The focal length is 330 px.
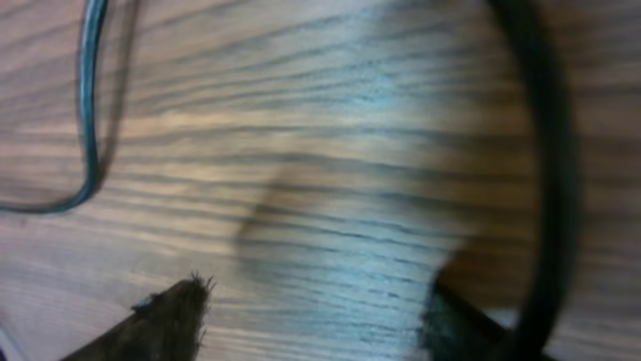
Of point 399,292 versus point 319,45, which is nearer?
point 319,45

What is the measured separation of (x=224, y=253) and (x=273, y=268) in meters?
0.020

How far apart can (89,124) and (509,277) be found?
14.2 cm

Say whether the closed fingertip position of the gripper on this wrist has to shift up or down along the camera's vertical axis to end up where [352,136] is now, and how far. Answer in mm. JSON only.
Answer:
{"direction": "up", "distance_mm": 46}

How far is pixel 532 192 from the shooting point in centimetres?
7.7

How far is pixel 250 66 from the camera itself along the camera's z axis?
0.087 meters

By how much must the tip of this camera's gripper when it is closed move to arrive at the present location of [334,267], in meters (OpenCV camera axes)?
(0.005, -0.007, 0.009)

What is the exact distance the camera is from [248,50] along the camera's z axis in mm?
86

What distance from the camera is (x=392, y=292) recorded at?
10.1cm

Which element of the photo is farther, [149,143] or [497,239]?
[149,143]

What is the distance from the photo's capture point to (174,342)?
7.8 centimetres

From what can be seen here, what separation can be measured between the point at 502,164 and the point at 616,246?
32 millimetres

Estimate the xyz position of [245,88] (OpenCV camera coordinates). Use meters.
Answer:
(-0.020, -0.025, 0.090)

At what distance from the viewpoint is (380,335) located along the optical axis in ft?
0.358

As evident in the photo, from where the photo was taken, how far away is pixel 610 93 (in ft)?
0.213

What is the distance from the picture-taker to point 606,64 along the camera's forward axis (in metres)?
0.063

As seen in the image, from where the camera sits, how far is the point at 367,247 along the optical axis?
97mm

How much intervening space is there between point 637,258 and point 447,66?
0.206ft

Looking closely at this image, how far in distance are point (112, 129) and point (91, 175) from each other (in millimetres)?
25

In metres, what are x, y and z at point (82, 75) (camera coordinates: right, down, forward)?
(-0.078, -0.034, 0.107)

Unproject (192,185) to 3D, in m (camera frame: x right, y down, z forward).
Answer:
(-0.042, 0.002, 0.110)

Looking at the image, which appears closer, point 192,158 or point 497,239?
point 497,239

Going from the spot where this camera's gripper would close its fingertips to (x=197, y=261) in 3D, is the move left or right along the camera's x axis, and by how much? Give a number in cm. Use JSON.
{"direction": "left", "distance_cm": 4.6}

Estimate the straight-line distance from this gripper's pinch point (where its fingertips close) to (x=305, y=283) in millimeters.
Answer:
16

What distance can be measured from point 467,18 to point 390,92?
0.072ft
